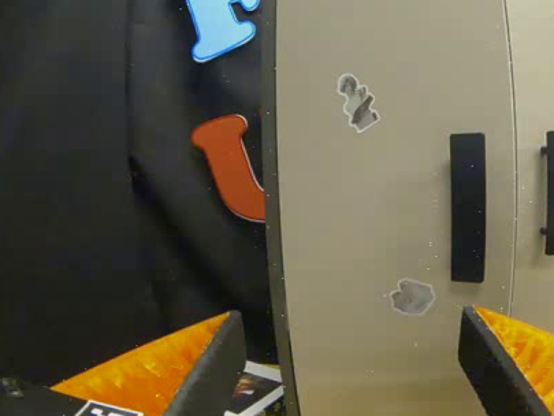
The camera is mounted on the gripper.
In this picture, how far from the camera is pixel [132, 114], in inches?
Roughly 42.5 in.
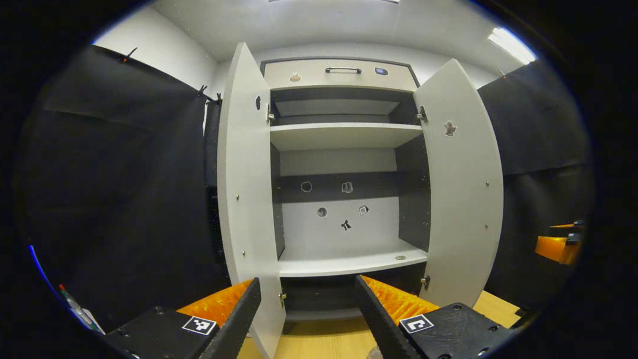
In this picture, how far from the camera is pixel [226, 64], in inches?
Roughly 58.9 in.
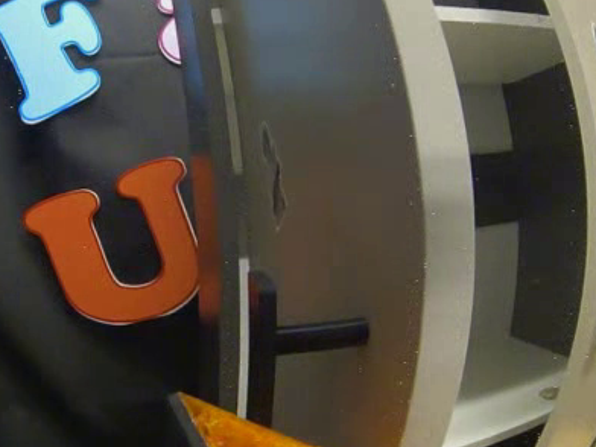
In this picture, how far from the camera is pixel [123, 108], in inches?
Roughly 34.2 in.
